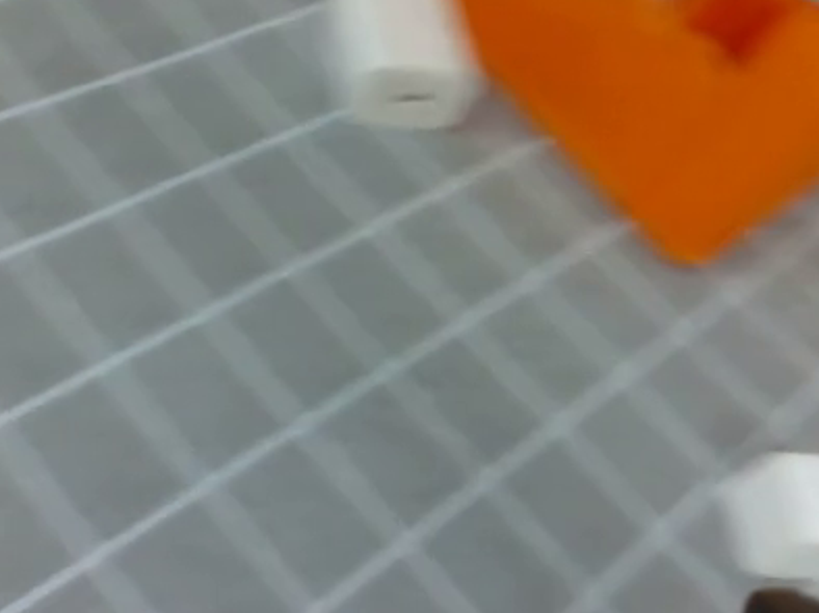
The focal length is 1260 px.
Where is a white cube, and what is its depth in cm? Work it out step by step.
Location: (404, 63)
Edges: (331, 48), (470, 48)
Size in pixels = 470 - 331 = 139 px
True size ≈ 5.3 cm
Distance = focal length × true size / size in pixels = 1260 × 5.3 / 139 = 48.0 cm
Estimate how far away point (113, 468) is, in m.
0.35
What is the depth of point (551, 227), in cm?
47.9
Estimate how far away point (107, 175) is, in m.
0.42
